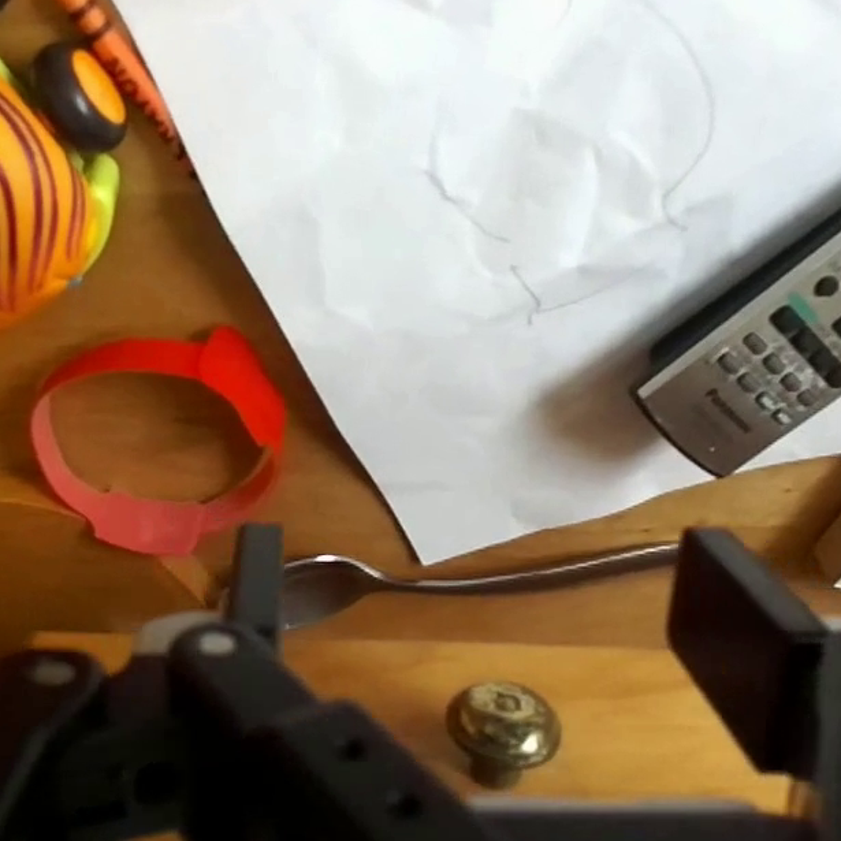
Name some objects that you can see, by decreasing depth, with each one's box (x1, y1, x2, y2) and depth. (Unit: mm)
- metal spoon: [280, 543, 678, 630]; 407 mm
- red wristband: [30, 327, 286, 555]; 322 mm

